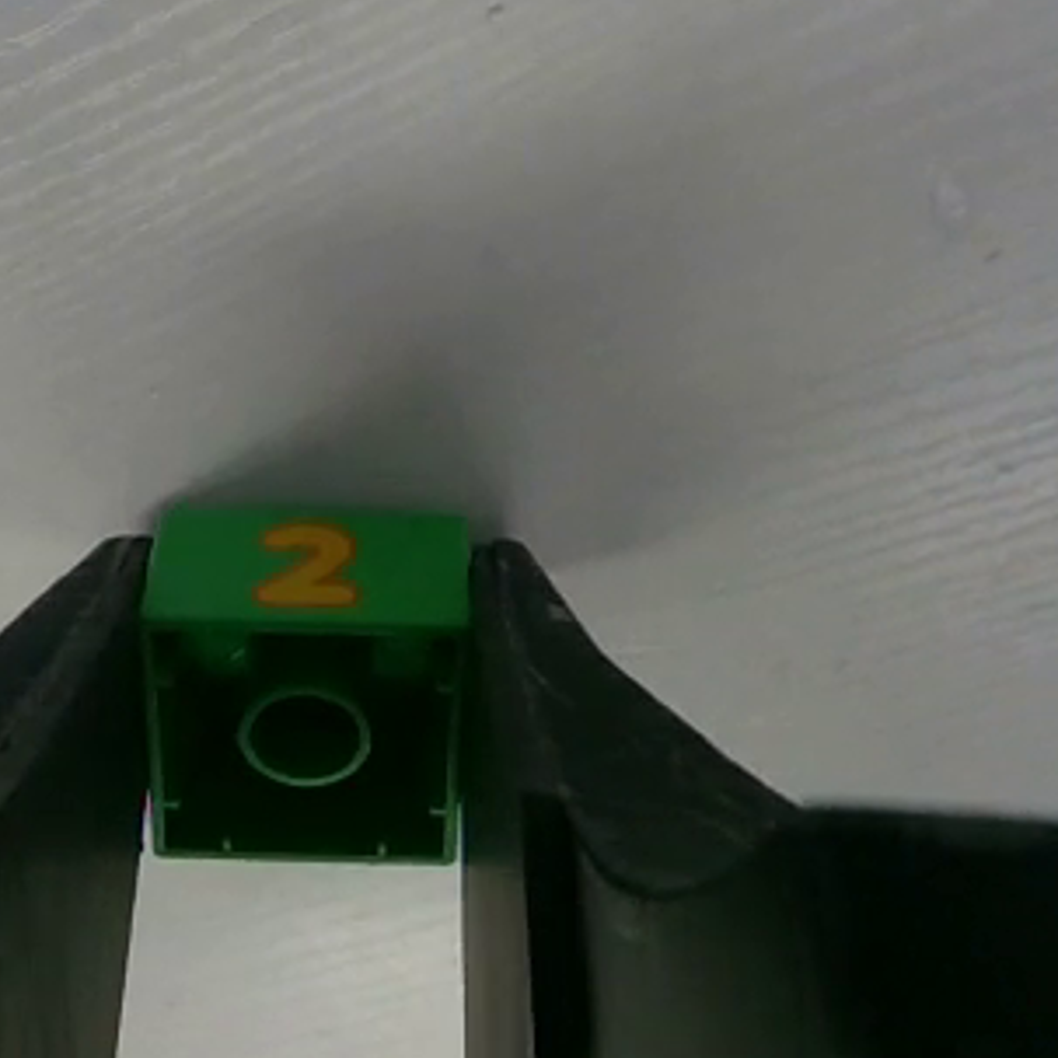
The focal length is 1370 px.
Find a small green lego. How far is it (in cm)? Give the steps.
Position in the image: (305, 626)
Edges: (301, 855), (309, 506)
Size in the image = √((309 - 301)² + (855 - 506)²) = 349 px
Real size ≈ 3.5 cm
Depth = focal length × real size / size in the image = 1370 × 3.5 / 349 = 13.7 cm
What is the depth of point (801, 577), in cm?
14.8
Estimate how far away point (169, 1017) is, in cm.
19.2
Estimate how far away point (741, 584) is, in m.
0.15
